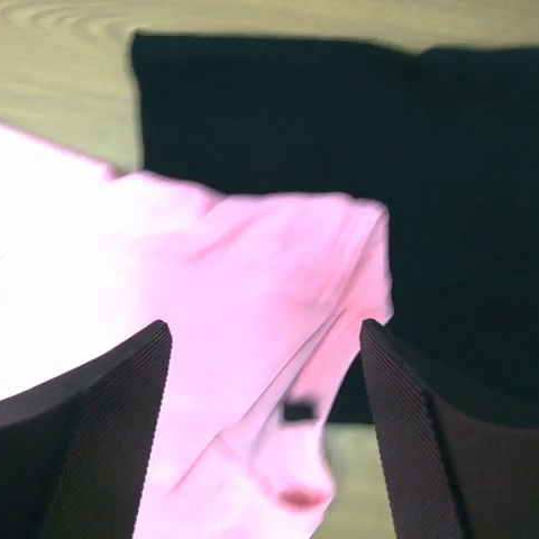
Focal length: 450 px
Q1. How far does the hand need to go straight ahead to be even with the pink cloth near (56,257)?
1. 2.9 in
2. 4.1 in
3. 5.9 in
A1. 2

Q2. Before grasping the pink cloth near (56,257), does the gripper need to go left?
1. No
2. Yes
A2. 2

